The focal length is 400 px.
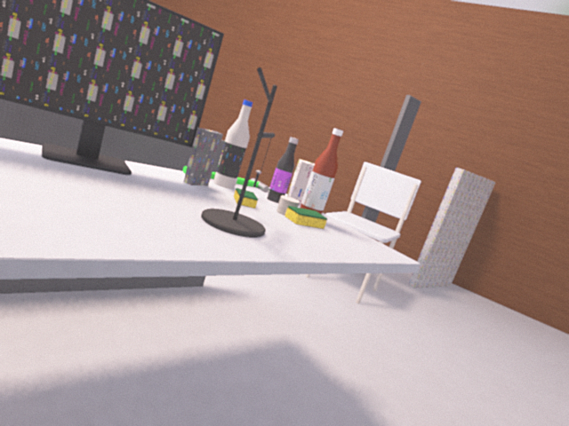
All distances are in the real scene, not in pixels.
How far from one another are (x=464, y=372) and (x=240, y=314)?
121.3 centimetres

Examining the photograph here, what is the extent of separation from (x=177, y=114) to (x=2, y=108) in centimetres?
61.0

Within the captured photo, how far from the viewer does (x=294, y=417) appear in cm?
133.8

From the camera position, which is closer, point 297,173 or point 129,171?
point 129,171

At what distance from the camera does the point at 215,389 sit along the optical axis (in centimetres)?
135.0

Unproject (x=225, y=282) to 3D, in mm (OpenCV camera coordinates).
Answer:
(-329, 388, 2199)

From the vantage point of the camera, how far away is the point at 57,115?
1386mm

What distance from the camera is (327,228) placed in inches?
49.03

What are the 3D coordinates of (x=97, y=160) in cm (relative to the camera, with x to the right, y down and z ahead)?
(-52.4, -14.8, 110.6)

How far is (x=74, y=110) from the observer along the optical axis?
104.3 cm

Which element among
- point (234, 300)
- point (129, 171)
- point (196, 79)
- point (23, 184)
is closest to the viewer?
point (23, 184)

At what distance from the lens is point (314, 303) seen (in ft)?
7.592

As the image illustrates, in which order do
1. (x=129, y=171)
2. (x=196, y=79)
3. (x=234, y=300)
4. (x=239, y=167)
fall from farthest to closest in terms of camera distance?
(x=234, y=300) > (x=239, y=167) > (x=196, y=79) > (x=129, y=171)

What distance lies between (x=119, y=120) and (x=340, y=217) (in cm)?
174.8

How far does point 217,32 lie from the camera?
1153mm

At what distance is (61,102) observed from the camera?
1.023m

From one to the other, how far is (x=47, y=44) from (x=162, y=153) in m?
0.724

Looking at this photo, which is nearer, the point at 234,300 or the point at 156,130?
the point at 156,130

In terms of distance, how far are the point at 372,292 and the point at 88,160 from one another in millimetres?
2210

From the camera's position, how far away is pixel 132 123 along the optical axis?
1124 millimetres

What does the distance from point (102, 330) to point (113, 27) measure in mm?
1040

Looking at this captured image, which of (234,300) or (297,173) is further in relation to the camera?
(234,300)

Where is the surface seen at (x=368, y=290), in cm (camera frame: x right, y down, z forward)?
(60.1, 55.7, 283.0)
